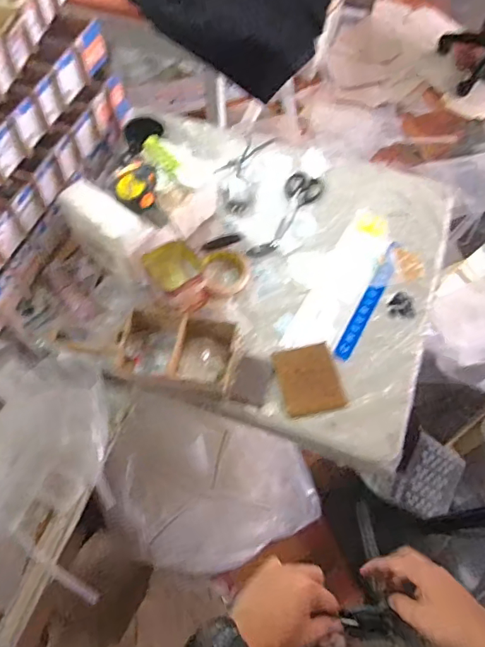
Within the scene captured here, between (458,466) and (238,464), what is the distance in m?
0.692

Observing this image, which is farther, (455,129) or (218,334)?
(455,129)

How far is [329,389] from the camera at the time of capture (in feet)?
2.523

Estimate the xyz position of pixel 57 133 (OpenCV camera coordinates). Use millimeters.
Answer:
(-315, -324, 809)

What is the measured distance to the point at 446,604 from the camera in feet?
1.554

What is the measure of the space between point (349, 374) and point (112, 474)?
0.647 m

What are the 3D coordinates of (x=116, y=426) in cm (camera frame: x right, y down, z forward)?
(-20.5, 16.7, 77.0)

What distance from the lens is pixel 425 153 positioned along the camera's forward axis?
2047 mm

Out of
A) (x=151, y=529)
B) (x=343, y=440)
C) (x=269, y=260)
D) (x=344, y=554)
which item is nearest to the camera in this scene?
(x=343, y=440)

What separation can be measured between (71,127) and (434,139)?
1.757m

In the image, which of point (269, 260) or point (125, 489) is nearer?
point (269, 260)

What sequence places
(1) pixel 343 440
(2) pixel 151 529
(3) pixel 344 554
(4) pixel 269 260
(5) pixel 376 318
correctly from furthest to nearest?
(3) pixel 344 554, (2) pixel 151 529, (4) pixel 269 260, (5) pixel 376 318, (1) pixel 343 440

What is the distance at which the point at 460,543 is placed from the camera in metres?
1.343

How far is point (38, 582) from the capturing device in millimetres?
682

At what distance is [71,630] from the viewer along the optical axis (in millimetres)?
1192

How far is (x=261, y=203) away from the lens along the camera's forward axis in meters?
0.952

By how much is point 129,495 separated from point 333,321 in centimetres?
60.8

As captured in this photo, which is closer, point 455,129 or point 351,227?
point 351,227

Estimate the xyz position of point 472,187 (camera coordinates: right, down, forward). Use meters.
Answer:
(0.959, -0.565, 1.977)

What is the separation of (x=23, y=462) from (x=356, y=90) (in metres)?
2.202

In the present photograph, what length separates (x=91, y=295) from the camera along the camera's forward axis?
2.703 ft

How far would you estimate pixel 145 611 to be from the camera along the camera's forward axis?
1245 mm

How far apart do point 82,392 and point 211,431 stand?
0.388 metres
